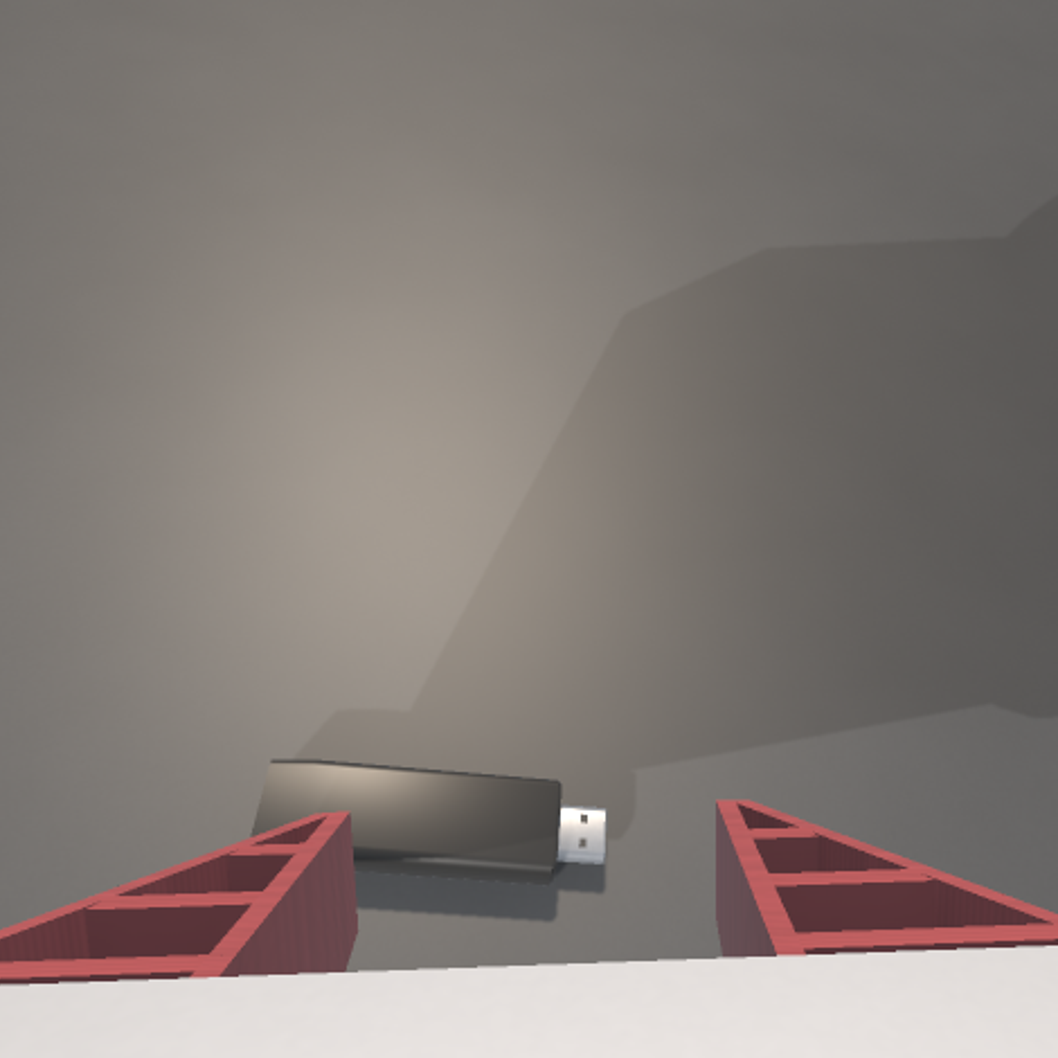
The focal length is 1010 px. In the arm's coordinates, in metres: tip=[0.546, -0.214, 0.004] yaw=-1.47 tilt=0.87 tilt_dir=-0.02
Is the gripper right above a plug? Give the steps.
Plug: at (437, 820)
Where the gripper would land if it went straight down: (514, 961)
Offset right in the picture ≈ -0.011 m
Offset up in the picture ≈ 0.016 m
Picture right, in the arm's axes = (cos(yaw), sin(yaw)) = (cos(-1.47), sin(-1.47)) = (0.101, -0.995)
Picture up, in the arm's axes = (-sin(yaw), cos(yaw)) = (0.995, 0.101)
Move = offset right × picture right + offset up × picture up = -0.011 × (0.101, -0.995) + 0.016 × (0.995, 0.101) = (0.015, 0.013) m
New position = tip + move = (0.546, -0.214) + (0.015, 0.013) = (0.561, -0.201) m
Distance to move = √(0.015² + 0.013²) = 0.01985 m
Lined up (within 0.02 m)? 0.01985 < 0.02, so yes
